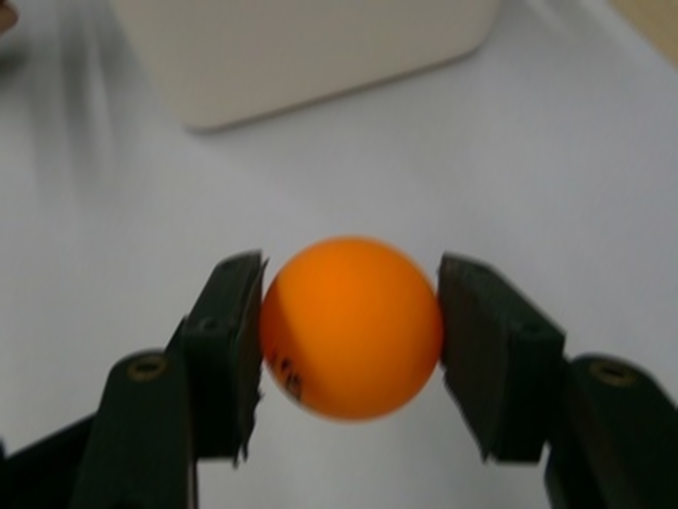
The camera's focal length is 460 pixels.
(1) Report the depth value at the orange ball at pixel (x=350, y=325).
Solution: ~7.2cm
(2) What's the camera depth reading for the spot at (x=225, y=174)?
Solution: ~30.6cm
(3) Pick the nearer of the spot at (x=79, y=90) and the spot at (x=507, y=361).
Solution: the spot at (x=507, y=361)
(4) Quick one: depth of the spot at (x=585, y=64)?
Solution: ~35.4cm
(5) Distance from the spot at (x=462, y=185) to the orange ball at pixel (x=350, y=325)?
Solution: ~25.1cm
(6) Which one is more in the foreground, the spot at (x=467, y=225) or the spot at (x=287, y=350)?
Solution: the spot at (x=287, y=350)
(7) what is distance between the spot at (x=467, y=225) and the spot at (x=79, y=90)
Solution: ~30.4cm
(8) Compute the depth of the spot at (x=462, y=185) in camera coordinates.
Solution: ~30.5cm
